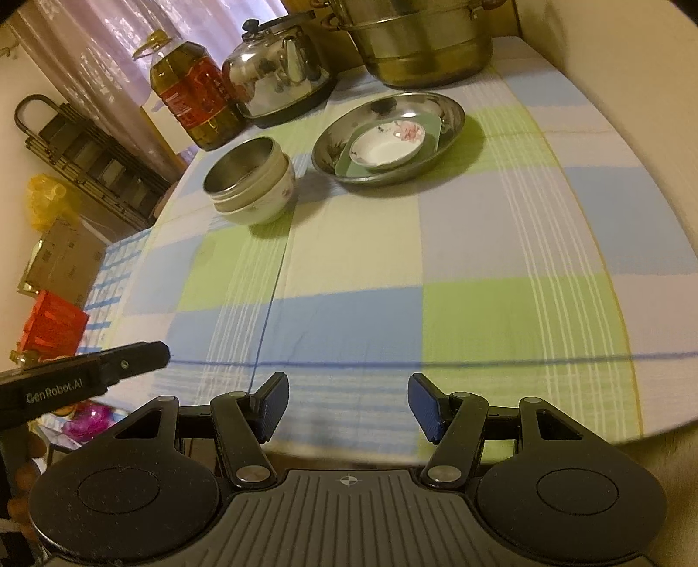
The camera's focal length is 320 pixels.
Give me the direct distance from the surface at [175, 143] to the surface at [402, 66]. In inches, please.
60.7 inches
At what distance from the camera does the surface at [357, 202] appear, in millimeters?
388 millimeters
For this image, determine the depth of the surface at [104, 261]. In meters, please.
1.441 meters
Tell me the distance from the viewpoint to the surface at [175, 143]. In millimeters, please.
1470 millimeters
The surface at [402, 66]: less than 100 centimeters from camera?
yes
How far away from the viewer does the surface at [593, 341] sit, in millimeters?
201 millimeters
